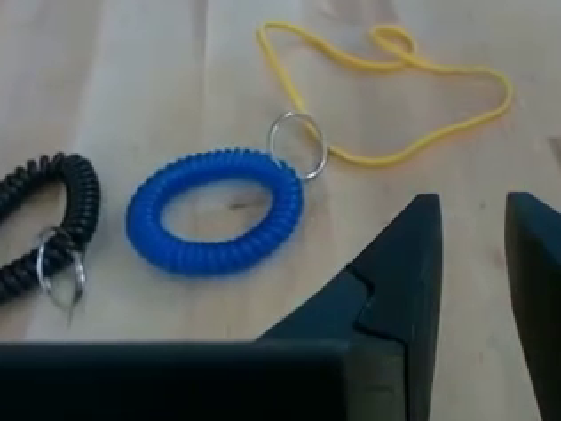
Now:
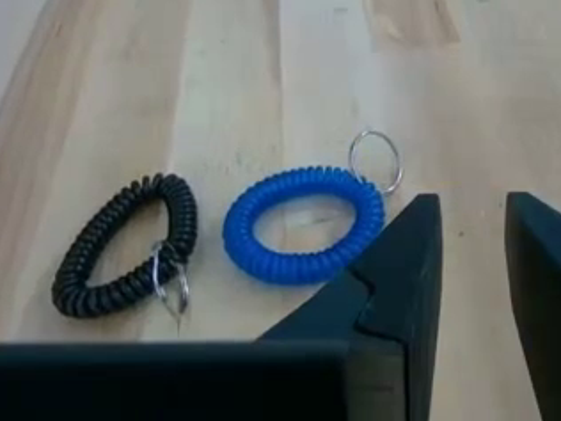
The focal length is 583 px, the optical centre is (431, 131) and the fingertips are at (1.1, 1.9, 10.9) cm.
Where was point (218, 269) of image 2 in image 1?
[118, 258]
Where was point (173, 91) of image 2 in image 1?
[86, 63]
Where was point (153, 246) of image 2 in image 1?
[43, 232]
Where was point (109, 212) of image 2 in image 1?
out of view
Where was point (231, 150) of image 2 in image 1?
[145, 129]
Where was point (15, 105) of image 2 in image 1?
out of view
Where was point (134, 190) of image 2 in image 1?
[29, 171]
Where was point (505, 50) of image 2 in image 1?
[444, 32]
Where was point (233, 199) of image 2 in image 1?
[140, 182]
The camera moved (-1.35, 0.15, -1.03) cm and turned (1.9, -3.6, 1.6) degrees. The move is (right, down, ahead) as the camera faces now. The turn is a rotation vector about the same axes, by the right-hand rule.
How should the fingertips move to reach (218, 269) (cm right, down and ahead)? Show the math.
Match in image 1: (118, 258)
Lens distortion: small
With the camera's turn undone = (118, 258) rotated by (-1.9, 3.6, -1.6) degrees = (165, 282)
Disparity in x = 165 - 218 = -53 px
Pixels from centre = 165 - 431 = -266 px
Depth = (focal length · move right - pixels from centre · move ahead) / disparity = (583 · (-1.35) - (-266) · (-1.03)) / (-53) = (-787.05 - 273.98) / (-53) = -1061.03 / (-53) = 20.0 cm
Right of the camera = (x - centre x) · depth / focal length = (218 - 431) · 20.0 / 583 = -7.3 cm
Down from the camera = (y - centre y) · depth / focal length = (269 - 131) · 20.0 / 583 = 4.7 cm
From the fingertips = (right, down, depth) - fingertips = (-7.3, 4.7, 20.0) - (1.1, 1.9, 10.9) = (-8.4, 2.8, 9.1) cm
Would closing now pinch that exact spot? no
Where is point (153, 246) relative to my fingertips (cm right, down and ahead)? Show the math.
Match in image 1: (43, 232)
Lens distortion: small
With the camera's turn undone = (43, 232) rotated by (-1.9, 3.6, -1.6) degrees = (95, 258)
Disparity in x = 95 - 153 = -58 px
Pixels from centre = 95 - 431 = -336 px
Depth = (focal length · move right - pixels from centre · move ahead) / disparity = (583 · (-1.35) - (-336) · (-1.03)) / (-58) = (-787.05 - 346.08) / (-58) = -1133.13 / (-58) = 19.5 cm
Right of the camera = (x - centre x) · depth / focal length = (153 - 431) · 19.5 / 583 = -9.3 cm
Down from the camera = (y - centre y) · depth / focal length = (246 - 131) · 19.5 / 583 = 3.8 cm
From the fingertips = (right, down, depth) - fingertips = (-9.3, 3.8, 19.5) - (1.1, 1.9, 10.9) = (-10.4, 1.9, 8.6) cm
Would closing now pinch that exact spot? no
